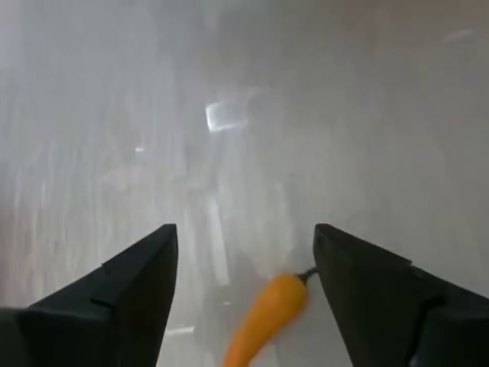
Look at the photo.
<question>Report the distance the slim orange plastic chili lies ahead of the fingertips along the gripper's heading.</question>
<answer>0.015 m</answer>
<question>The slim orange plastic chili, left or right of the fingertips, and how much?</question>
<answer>right by 0.010 m</answer>
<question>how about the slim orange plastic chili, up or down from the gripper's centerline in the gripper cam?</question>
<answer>down</answer>
